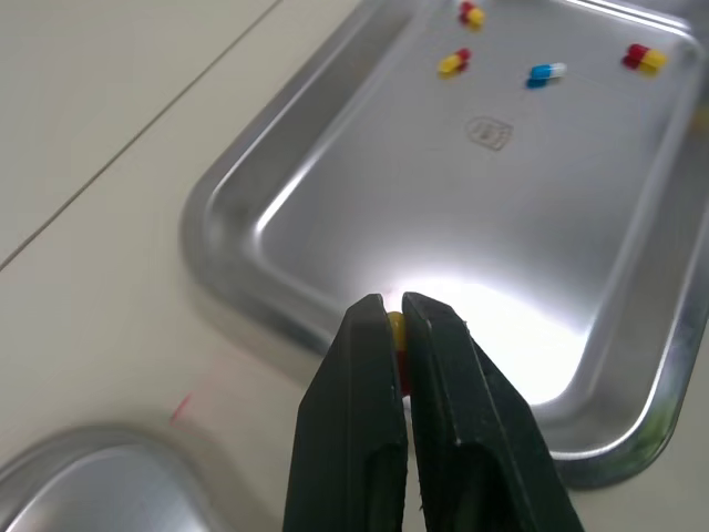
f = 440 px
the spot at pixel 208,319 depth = 19.6 cm
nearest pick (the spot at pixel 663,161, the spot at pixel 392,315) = The spot at pixel 392,315
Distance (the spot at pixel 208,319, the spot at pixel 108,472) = 7.0 cm
